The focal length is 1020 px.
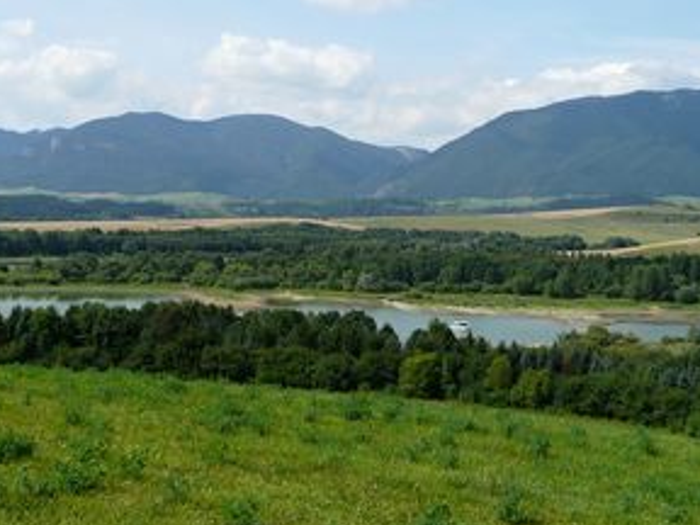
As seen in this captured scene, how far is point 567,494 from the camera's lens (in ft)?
53.5

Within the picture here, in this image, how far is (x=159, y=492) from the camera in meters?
13.5

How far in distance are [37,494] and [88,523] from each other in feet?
4.23

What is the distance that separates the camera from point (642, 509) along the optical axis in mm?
15704

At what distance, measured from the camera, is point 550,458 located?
20096 mm

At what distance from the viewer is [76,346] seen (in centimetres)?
6749

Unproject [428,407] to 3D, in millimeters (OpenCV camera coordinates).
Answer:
(2087, 3795, 26810)

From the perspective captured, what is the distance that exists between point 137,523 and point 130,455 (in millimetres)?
3052

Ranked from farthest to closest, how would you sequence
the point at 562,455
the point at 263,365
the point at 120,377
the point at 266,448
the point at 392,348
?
the point at 392,348 > the point at 263,365 > the point at 120,377 > the point at 562,455 > the point at 266,448

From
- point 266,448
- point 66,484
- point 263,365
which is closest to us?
point 66,484

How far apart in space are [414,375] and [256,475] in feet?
148

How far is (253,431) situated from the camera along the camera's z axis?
18.9m

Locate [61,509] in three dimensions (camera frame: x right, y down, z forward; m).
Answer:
(-3.44, 2.95, 12.48)

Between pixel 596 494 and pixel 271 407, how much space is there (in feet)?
25.9

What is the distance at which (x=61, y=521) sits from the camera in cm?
1198

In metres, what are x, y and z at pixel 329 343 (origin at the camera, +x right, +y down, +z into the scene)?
(-1.43, 5.83, 73.37)

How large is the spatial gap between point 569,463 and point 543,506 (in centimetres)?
496

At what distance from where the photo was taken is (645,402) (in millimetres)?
54392

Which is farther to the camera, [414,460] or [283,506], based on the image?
[414,460]

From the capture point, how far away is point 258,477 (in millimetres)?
15012

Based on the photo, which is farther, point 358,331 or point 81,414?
point 358,331

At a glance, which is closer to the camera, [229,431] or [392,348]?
[229,431]

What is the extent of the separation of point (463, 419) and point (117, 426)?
29.1 feet
